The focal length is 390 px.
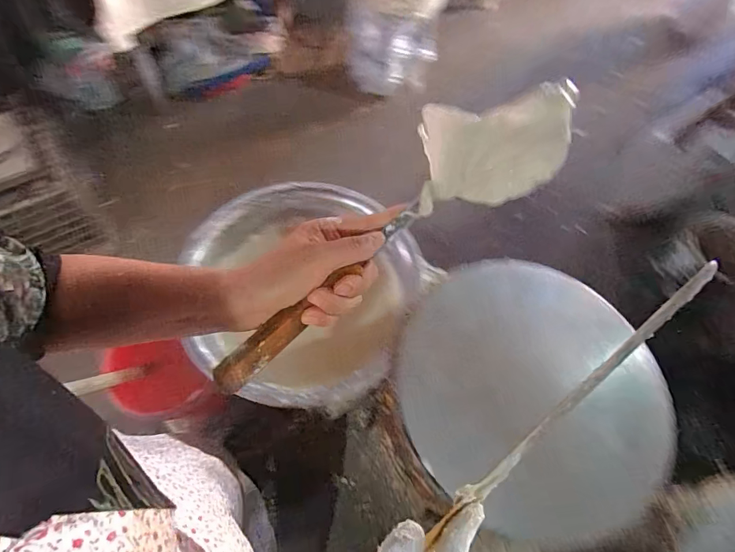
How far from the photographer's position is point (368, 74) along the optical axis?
2.049m

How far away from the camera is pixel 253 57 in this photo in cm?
211.1

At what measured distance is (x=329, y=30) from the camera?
81.19 inches

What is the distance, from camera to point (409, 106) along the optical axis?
2.064 metres

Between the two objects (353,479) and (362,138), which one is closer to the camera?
(353,479)

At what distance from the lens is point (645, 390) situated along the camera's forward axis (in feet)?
1.868

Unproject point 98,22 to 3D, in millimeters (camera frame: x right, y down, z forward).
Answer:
(-942, -887, 1383)

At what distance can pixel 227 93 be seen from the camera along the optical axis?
208.8cm

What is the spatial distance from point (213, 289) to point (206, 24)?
2.244 m

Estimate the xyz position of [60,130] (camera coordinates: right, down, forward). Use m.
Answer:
(-1.398, -0.663, 1.793)

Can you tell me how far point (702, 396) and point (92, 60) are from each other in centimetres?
276.2

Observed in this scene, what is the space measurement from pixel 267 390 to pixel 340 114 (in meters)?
1.846

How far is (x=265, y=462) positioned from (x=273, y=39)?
2.118 metres

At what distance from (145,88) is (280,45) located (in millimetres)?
742

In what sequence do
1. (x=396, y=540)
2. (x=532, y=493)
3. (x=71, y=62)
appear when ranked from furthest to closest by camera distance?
1. (x=71, y=62)
2. (x=532, y=493)
3. (x=396, y=540)

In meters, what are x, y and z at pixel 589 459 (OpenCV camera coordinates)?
(0.290, 0.239, 0.515)

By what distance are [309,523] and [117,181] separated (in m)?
1.675

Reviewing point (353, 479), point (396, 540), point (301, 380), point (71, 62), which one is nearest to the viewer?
point (396, 540)

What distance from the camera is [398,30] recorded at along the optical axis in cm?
181.9

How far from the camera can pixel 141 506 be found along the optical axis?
258 millimetres

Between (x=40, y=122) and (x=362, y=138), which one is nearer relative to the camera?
(x=40, y=122)

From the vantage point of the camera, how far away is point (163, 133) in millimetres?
2065

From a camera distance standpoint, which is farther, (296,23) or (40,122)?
(296,23)
